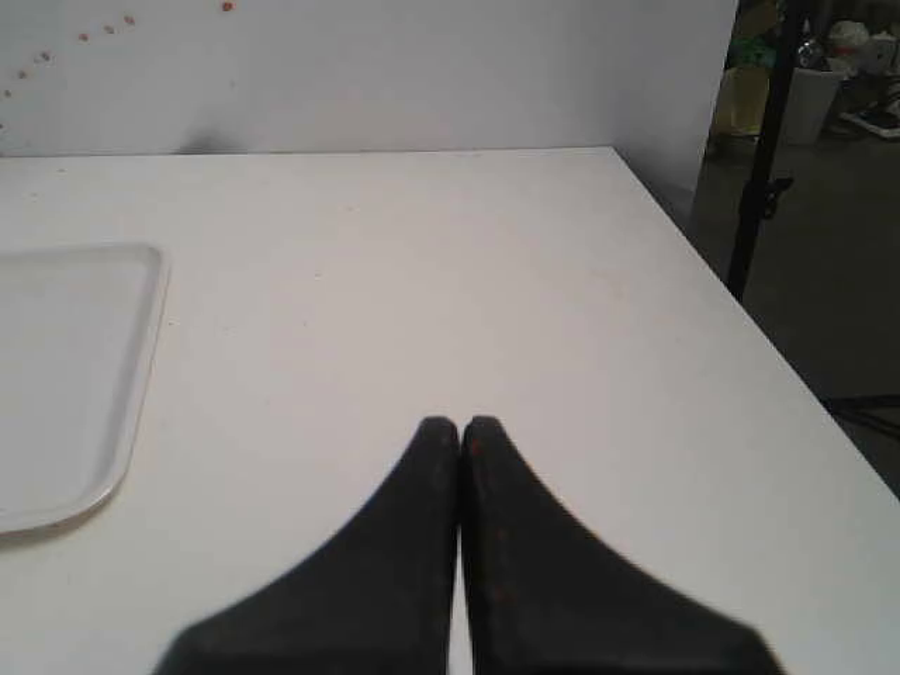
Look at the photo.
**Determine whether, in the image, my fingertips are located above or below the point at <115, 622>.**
Above.

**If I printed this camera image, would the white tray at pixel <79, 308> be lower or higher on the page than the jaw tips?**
Higher.

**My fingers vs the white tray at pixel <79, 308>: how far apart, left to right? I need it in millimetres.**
Left: 243 millimetres.

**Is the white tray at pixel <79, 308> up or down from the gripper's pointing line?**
Down.

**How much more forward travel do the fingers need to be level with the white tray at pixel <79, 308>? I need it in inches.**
13.3 inches.

